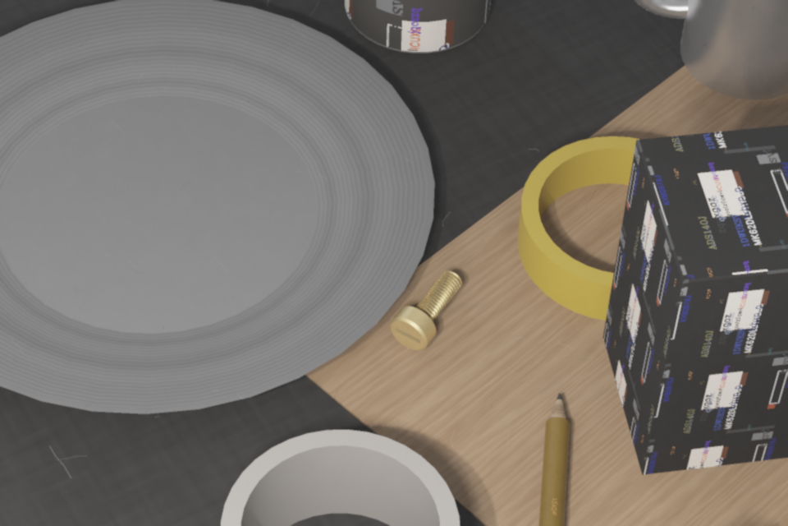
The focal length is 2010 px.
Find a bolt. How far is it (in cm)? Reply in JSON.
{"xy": [422, 316], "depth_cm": 86.8}
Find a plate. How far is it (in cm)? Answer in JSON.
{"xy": [195, 204], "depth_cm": 92.6}
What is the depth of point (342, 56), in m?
0.97
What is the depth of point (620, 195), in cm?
94.2
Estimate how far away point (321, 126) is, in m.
0.95
